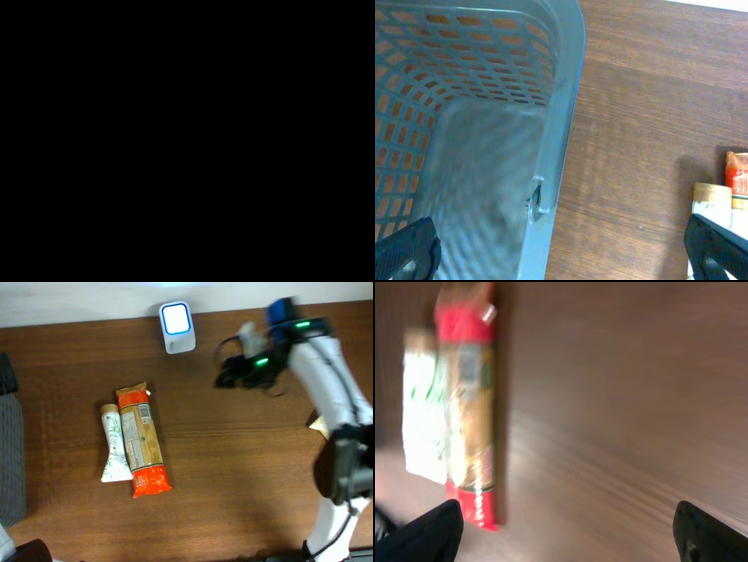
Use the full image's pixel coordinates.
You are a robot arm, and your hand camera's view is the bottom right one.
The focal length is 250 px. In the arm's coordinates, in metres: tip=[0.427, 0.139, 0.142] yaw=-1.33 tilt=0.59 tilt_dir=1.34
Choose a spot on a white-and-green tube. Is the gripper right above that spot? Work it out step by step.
White-and-green tube: pixel (425, 415)
Spot straight below the gripper: (654, 435)
Offset right in the image ≈ -0.299 m
Offset up in the image ≈ -0.001 m
Image right, in the arm's axes = (cos(yaw), sin(yaw)) = (cos(-1.33), sin(-1.33)) = (0.238, -0.971)
Image up, in the arm's axes = (-sin(yaw), cos(yaw)) = (0.971, 0.238)
Move = offset right × image right + offset up × image up = -0.299 × (0.238, -0.971) + (-0.001) × (0.971, 0.238) = (-0.072, 0.290) m
Goal = tip + move = (0.427, 0.139) + (-0.072, 0.290) = (0.355, 0.429) m
Distance to move = √((-0.072)² + 0.290²) = 0.299 m
Lined up (within 0.02 m)? 0.299 ≥ 0.02, so no
